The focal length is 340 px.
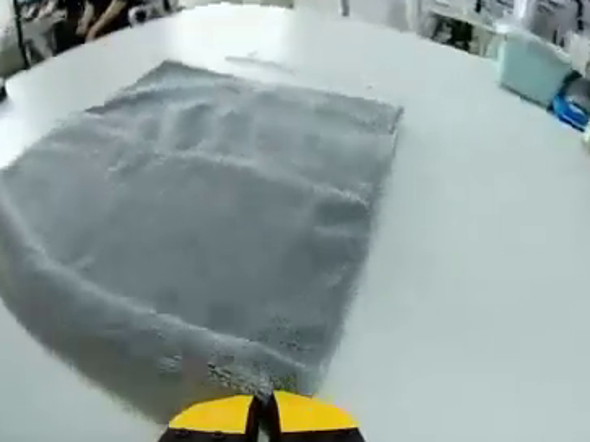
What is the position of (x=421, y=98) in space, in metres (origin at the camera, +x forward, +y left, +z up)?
(0.439, -0.181, 0.172)

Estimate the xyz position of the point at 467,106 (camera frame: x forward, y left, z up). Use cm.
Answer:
(44.9, -26.1, 17.2)

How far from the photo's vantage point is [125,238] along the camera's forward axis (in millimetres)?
206

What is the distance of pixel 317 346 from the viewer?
16.5 cm

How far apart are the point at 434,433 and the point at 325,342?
0.247 feet

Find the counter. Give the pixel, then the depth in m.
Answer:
(494,268), 0.216 m

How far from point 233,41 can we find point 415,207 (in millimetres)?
515

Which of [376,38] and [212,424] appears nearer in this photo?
[212,424]

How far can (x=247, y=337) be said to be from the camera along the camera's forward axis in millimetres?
165

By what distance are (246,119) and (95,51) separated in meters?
0.528

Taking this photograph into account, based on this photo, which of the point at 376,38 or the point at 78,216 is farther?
the point at 376,38

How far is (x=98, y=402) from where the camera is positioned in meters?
0.130

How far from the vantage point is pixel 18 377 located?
0.127m

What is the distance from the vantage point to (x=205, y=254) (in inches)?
7.99

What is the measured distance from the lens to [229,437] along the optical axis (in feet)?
0.251

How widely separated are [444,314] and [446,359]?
3.0cm

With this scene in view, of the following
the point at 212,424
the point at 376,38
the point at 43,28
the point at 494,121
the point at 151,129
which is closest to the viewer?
the point at 212,424

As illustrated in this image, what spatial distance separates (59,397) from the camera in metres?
0.126
